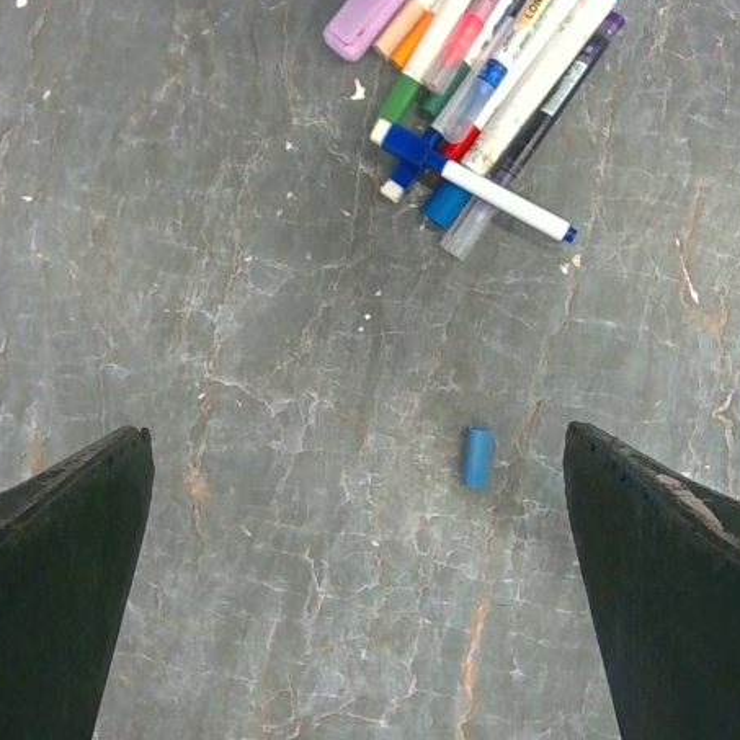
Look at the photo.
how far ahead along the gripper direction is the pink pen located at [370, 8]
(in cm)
27.3 cm.
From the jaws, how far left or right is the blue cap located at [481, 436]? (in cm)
6.3 cm to the right.
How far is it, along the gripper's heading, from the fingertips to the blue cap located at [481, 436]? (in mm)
115 mm.
